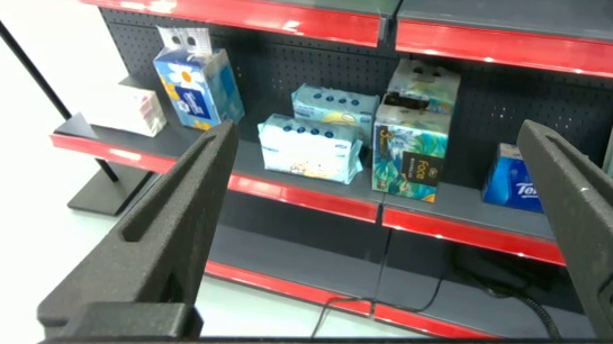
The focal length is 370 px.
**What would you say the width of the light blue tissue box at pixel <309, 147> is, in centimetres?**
11.4 centimetres

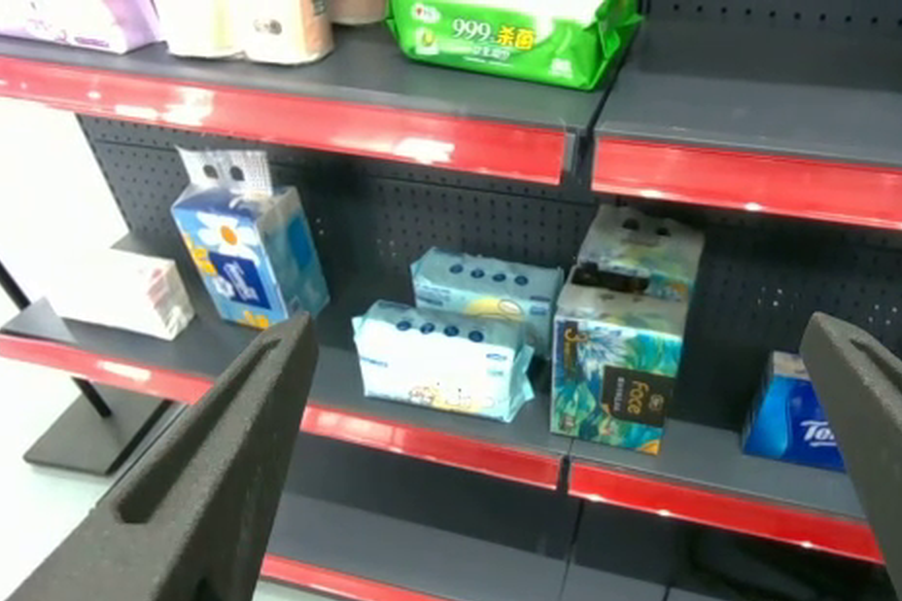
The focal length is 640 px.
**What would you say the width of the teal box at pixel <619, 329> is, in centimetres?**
12.6 centimetres

